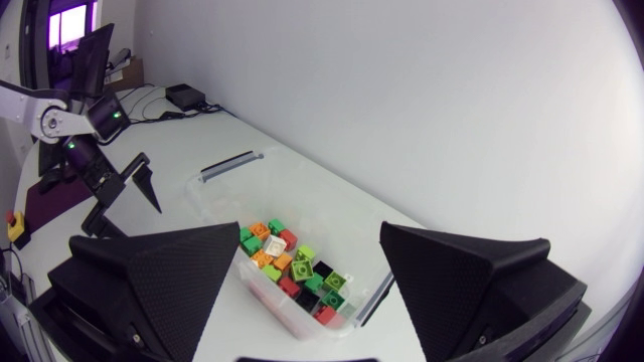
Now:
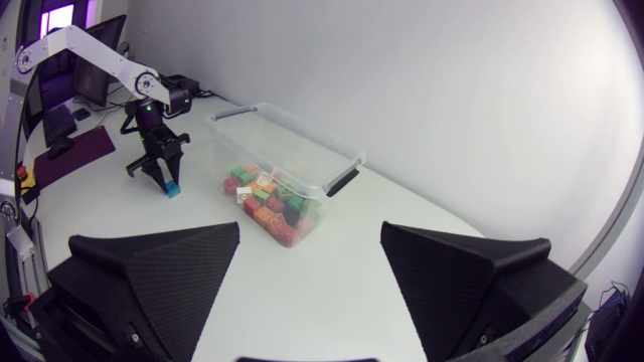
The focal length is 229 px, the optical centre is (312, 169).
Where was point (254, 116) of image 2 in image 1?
[260, 163]
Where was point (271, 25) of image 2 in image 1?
[284, 29]
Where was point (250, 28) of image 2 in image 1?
[259, 33]
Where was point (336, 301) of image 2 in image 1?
out of view
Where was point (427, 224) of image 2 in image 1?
hidden
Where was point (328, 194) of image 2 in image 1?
[360, 322]
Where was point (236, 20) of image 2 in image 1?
[244, 23]
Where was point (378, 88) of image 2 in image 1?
[422, 118]
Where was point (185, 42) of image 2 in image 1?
[190, 48]
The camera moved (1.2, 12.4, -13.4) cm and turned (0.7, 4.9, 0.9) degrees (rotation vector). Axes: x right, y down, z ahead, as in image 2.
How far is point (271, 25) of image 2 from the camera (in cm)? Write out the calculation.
Same point in image 1: (284, 29)
Lens distortion: too large to triangulate
Depth: about 71.9 cm
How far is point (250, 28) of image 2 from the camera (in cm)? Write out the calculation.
Same point in image 1: (259, 33)
Lens distortion: too large to triangulate
Depth: about 77.0 cm
